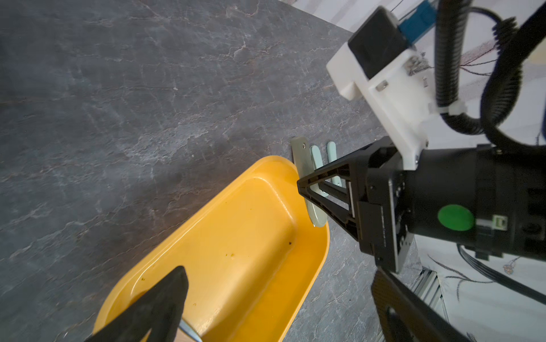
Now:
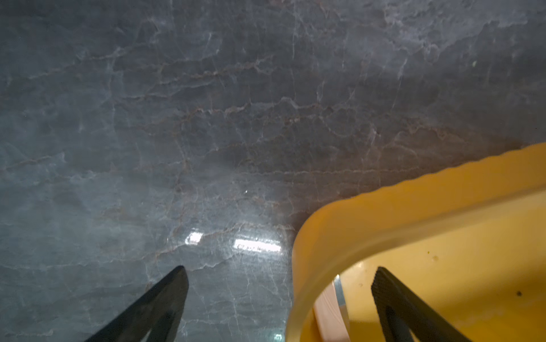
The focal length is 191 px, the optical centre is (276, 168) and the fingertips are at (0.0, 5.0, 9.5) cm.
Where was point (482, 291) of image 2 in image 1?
[271, 255]
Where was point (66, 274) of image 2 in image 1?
out of view
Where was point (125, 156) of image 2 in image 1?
out of view
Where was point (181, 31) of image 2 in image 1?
out of view
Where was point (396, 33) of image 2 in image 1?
[138, 159]
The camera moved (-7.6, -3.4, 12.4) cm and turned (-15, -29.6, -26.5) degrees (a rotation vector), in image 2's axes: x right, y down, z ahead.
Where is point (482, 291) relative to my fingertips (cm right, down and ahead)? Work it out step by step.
Same point in image 1: (271, 255)
Lens distortion: small
With the camera's turn undone = (271, 255) rotated by (15, 29.6, 26.5) degrees = (341, 217)
Parallax in x = 341 − 482 = -141 px
Pixels from centre = 341 − 276 = 65 px
Depth = (focal length × move right − pixels from centre × move ahead) / parallax = (191 × (-7.6) − 65 × 12.4) / (-141) = (-1451.6 − 806) / (-141) = -2257.6 / (-141) = 16.0 cm
Right of the camera ≈ 17.4 cm
Down from the camera ≈ 9.7 cm
From the fingertips = (right, down, depth) − fingertips = (17.4, 9.7, 16.0) − (0.0, 5.0, 9.5) = (17.4, 4.7, 6.5) cm
If I closed now, would that point be between the fingertips? no
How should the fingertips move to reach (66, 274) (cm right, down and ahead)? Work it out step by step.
Same point in image 1: out of view, so can't triangulate
Depth ≈ 13.7 cm
Right of the camera ≈ -15.1 cm
Down from the camera ≈ 7.1 cm
From the fingertips = (right, down, depth) − fingertips = (-15.1, 7.1, 13.7) − (0.0, 5.0, 9.5) = (-15.1, 2.1, 4.2) cm
If I closed now, would that point be between the fingertips? no
